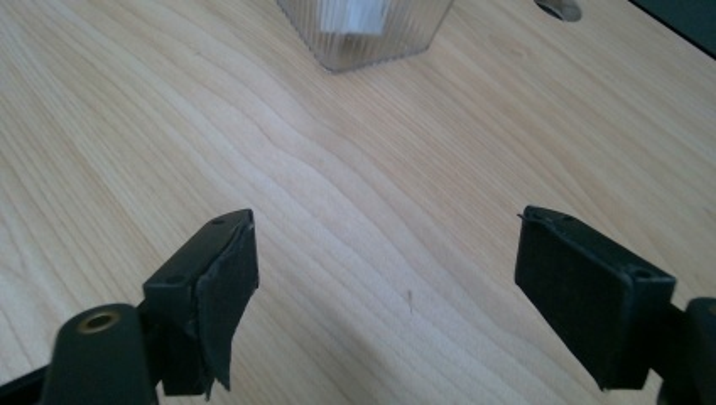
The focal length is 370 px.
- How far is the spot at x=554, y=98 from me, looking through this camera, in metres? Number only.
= 0.250
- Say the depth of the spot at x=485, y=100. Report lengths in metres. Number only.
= 0.232
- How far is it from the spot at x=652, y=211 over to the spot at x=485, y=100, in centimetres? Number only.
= 12.2
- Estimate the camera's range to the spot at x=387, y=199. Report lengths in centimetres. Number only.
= 18.2
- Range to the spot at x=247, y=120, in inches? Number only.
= 7.2
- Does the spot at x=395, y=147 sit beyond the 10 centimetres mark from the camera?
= Yes
